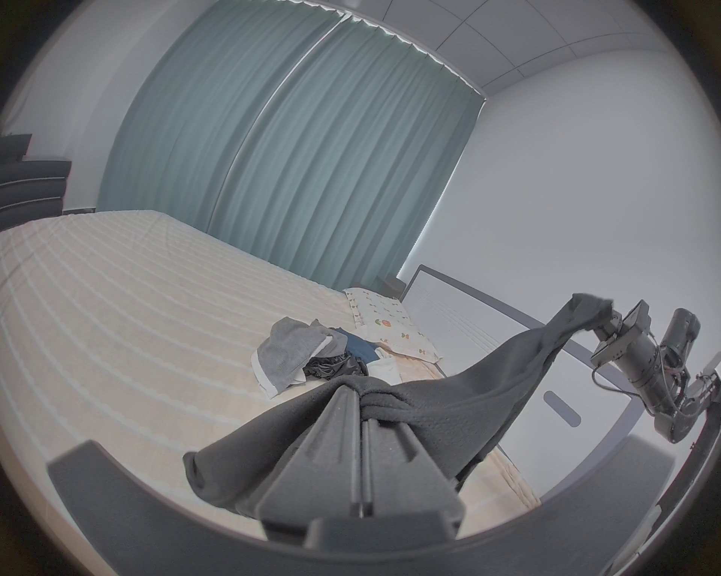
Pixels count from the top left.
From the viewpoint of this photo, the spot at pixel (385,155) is 1.44 m away.
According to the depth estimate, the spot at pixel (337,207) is 1.51 m from the camera.
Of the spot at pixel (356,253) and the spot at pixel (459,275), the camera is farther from the spot at pixel (356,253).
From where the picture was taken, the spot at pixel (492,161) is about 1.11 m away.
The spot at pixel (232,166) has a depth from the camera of 1.22 m.
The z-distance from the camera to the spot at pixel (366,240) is 1.68 m.
